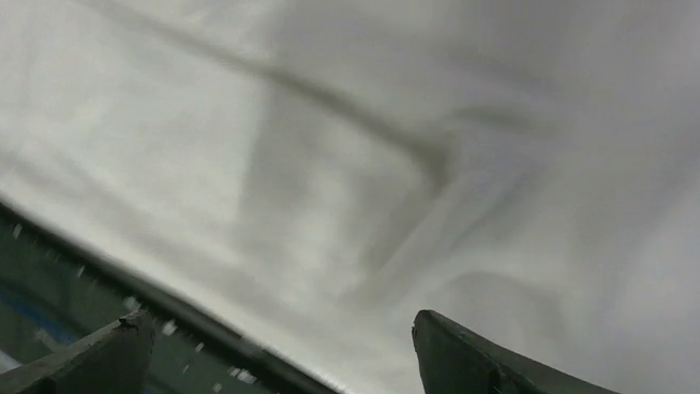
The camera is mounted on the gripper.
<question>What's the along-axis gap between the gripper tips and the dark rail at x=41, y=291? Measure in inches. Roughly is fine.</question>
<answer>~4 inches</answer>
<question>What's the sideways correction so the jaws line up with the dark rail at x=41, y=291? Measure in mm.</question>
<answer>Left 152 millimeters</answer>
